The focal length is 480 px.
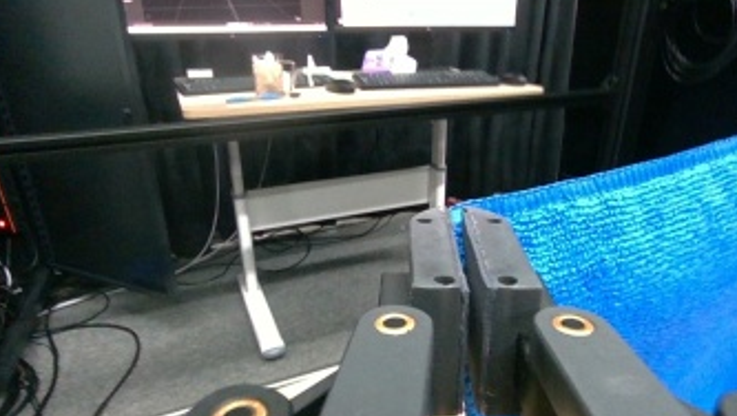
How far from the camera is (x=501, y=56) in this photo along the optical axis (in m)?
2.23

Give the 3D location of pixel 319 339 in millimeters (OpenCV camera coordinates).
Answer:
(-150, 414, 1515)

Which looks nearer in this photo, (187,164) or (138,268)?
(138,268)

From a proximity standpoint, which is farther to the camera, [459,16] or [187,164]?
[187,164]

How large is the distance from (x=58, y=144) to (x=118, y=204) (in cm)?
65.1

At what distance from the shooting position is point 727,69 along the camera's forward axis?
1.18 meters

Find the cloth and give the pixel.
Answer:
[702,264]

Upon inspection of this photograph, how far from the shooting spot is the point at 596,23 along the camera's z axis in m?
1.31

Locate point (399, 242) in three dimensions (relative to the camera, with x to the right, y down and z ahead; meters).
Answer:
(0.138, 0.150, 2.088)

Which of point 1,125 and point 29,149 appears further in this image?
point 1,125

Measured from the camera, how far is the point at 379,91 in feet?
4.33

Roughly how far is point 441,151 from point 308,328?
0.80 m

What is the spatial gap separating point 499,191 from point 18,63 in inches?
81.13

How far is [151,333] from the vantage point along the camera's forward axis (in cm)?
156.0

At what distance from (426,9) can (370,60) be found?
0.27 m

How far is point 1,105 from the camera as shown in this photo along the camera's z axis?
1553mm

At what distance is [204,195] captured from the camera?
1908 millimetres

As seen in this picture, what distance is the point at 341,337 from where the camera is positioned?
1.52 metres
